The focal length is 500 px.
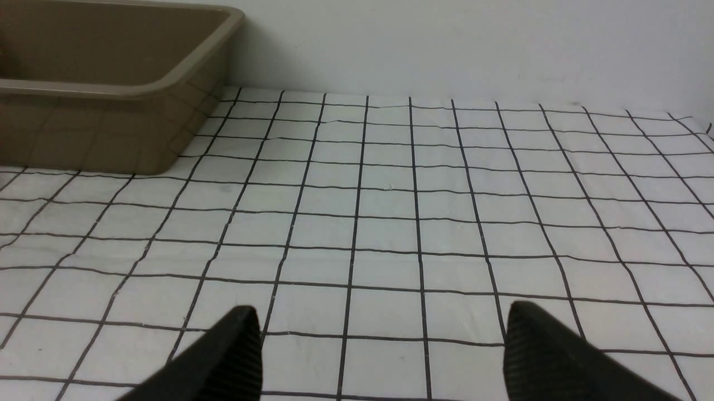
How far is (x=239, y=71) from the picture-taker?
57.8 centimetres

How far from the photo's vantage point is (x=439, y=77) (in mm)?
557

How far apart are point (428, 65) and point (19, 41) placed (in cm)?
44.4

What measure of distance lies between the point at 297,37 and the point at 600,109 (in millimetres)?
337

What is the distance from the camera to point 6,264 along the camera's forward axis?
341 millimetres

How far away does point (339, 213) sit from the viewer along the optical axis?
1.302ft

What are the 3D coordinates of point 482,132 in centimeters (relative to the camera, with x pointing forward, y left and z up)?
(50.6, -11.5, 7.7)

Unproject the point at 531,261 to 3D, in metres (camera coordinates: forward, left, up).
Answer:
(0.353, -0.114, -0.036)

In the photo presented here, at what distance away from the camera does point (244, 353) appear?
10.3cm

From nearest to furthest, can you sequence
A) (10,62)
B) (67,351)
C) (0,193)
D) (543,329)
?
(543,329) < (67,351) < (0,193) < (10,62)

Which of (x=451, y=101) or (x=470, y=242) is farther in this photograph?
(x=451, y=101)

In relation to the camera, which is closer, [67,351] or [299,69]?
[67,351]

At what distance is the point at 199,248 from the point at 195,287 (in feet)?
0.131

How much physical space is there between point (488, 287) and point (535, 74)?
0.308m

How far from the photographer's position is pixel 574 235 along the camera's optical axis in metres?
0.377

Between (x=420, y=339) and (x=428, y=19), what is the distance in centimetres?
35.5

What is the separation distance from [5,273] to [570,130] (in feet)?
1.620

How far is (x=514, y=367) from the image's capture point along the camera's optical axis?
0.112 metres

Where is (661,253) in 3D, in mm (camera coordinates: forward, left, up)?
(361, -208, -31)

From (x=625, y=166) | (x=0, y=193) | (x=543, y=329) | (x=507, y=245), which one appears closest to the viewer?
(x=543, y=329)

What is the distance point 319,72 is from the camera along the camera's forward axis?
0.568 m

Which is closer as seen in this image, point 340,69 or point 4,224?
point 4,224

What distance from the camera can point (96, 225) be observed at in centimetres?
38.1
